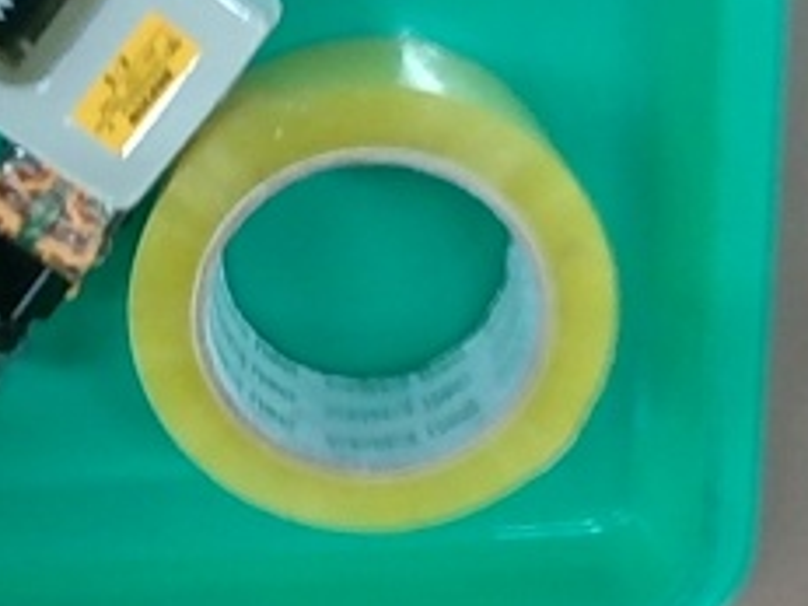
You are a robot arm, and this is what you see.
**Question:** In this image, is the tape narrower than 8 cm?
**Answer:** No.

